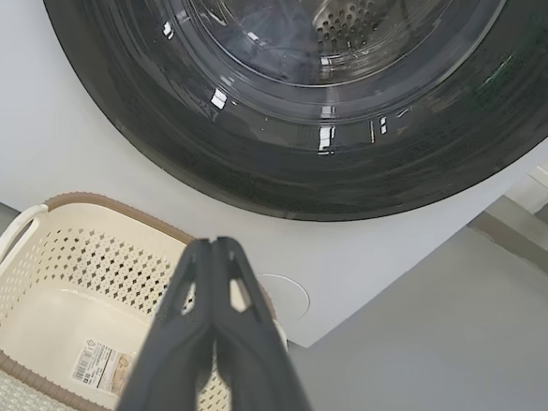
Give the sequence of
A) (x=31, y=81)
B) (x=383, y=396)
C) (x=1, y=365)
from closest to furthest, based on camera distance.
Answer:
(x=1, y=365) → (x=31, y=81) → (x=383, y=396)

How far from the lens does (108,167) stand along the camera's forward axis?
50.4 centimetres

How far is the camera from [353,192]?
46.4 centimetres

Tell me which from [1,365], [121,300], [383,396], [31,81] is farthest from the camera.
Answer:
[383,396]

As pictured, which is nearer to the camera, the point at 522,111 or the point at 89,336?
the point at 522,111

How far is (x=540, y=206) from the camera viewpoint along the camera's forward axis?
5.512 ft

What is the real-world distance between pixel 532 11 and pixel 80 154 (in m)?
0.452

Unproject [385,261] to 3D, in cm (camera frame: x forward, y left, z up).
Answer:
(57.6, -13.1, -6.7)

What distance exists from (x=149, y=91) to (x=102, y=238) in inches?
8.03

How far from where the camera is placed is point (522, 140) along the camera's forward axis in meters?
0.418

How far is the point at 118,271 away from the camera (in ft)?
1.822

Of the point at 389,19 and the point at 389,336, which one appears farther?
the point at 389,336

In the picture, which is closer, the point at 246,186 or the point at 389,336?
the point at 246,186

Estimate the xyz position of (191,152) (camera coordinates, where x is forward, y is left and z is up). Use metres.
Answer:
(0.449, 0.083, 0.052)

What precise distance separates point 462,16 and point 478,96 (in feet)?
0.236

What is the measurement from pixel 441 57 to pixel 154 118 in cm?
27.2

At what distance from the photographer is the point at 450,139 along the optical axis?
0.430 meters

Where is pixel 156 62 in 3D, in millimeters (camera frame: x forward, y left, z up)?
(407, 109, 132)

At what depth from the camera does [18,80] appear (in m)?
0.439

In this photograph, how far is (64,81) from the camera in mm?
437

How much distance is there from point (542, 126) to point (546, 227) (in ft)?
4.760

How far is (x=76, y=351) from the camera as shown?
1.664ft

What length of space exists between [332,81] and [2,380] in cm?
38.9
